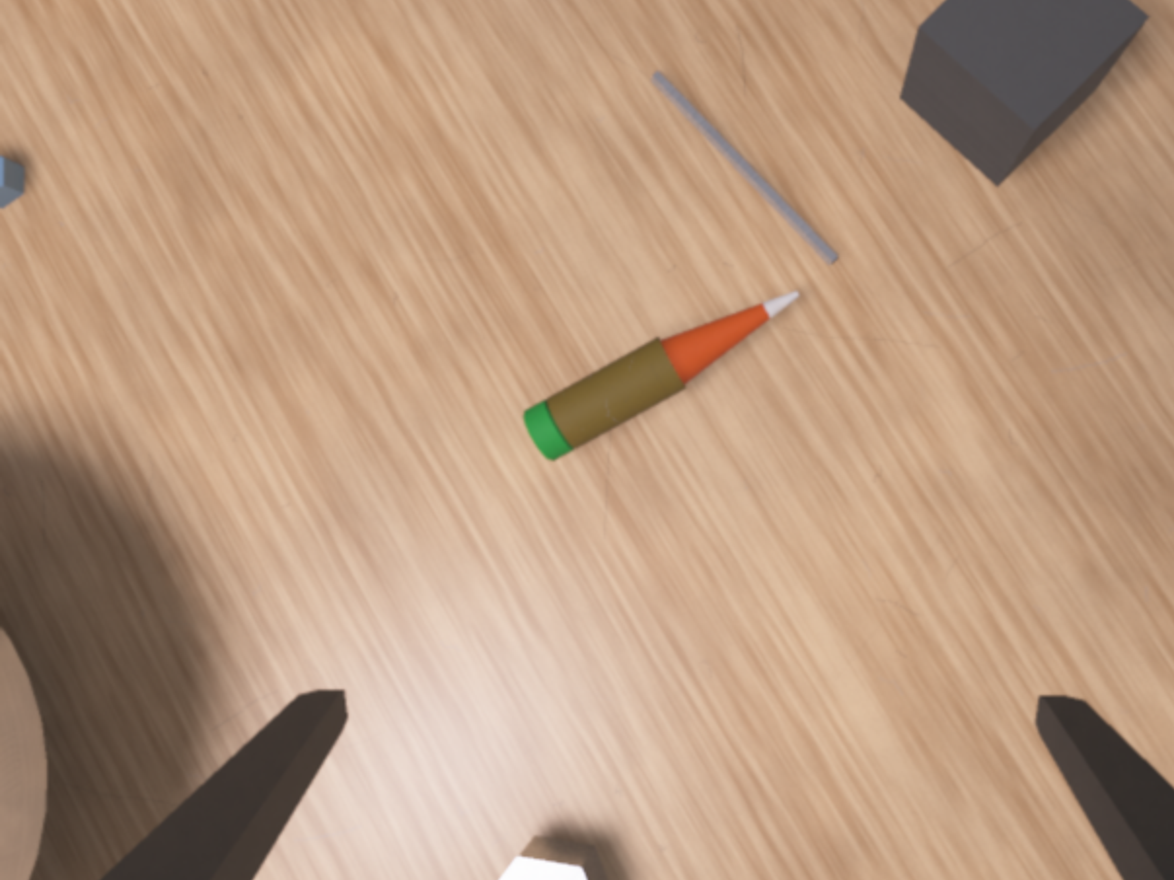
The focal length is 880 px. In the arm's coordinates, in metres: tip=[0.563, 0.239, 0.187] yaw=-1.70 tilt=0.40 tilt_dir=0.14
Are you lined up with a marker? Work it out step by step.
Marker: at (637, 380)
Where the gripper would land: (753, 582)
Error right in the picture ≈ -0.033 m
Error up in the picture ≈ 0.059 m
Picture right, in the arm's axes = (cos(yaw), sin(yaw)) = (cos(-1.70), sin(-1.70)) = (-0.129, -0.992)
Picture up, in the arm's axes = (-sin(yaw), cos(yaw)) = (0.992, -0.129)
Move = error right × picture right + error up × picture up = -0.033 × (-0.129, -0.992) + 0.059 × (0.992, -0.129) = (0.063, 0.025) m
New position = tip + move = (0.563, 0.239) + (0.063, 0.025) = (0.626, 0.264) m
Length of the move = √(0.063² + 0.025²) = 0.068 m
Lined up (within 0.02 m)? 0.068 ≥ 0.02, so no
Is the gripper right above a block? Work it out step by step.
Block: at (1017, 49)
Where the gripper would land: (753, 582)
Error right in the picture ≈ 0.069 m
Error up in the picture ≈ 0.141 m
Picture right, in the arm's axes = (cos(yaw), sin(yaw)) = (cos(-1.70), sin(-1.70)) = (-0.129, -0.992)
Picture up, in the arm's axes = (-sin(yaw), cos(yaw)) = (0.992, -0.129)
Move = error right × picture right + error up × picture up = 0.069 × (-0.129, -0.992) + 0.141 × (0.992, -0.129) = (0.131, -0.087) m
New position = tip + move = (0.563, 0.239) + (0.131, -0.087) = (0.694, 0.152) m
Length of the move = √(0.131² + (-0.087)²) = 0.157 m
Lined up (within 0.02 m)? 0.157 ≥ 0.02, so no
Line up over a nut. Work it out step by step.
Nut: at (567, 873)
Where the gripper would land: (753, 582)
Error right in the picture ≈ -0.050 m
Error up in the picture ≈ -0.079 m
Picture right, in the arm's axes = (cos(yaw), sin(yaw)) = (cos(-1.70), sin(-1.70)) = (-0.129, -0.992)
Picture up, in the arm's axes = (-sin(yaw), cos(yaw)) = (0.992, -0.129)
Move = error right × picture right + error up × picture up = -0.050 × (-0.129, -0.992) + (-0.079) × (0.992, -0.129) = (-0.072, 0.060) m
New position = tip + move = (0.563, 0.239) + (-0.072, 0.060) = (0.491, 0.299) m
Length of the move = √((-0.072)² + 0.060²) = 0.094 m
Lined up to begin with (within 0.02 m)? 0.094 ≥ 0.02, so no
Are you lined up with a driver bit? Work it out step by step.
Driver bit: at (744, 168)
Where the gripper would land: (753, 582)
Error right in the picture ≈ -0.003 m
Error up in the picture ≈ 0.127 m
Picture right, in the arm's axes = (cos(yaw), sin(yaw)) = (cos(-1.70), sin(-1.70)) = (-0.129, -0.992)
Picture up, in the arm's axes = (-sin(yaw), cos(yaw)) = (0.992, -0.129)
Move = error right × picture right + error up × picture up = -0.003 × (-0.129, -0.992) + 0.127 × (0.992, -0.129) = (0.126, -0.013) m
New position = tip + move = (0.563, 0.239) + (0.126, -0.013) = (0.689, 0.226) m
Length of the move = √(0.126² + (-0.013)²) = 0.127 m
Lined up (within 0.02 m)? 0.127 ≥ 0.02, so no
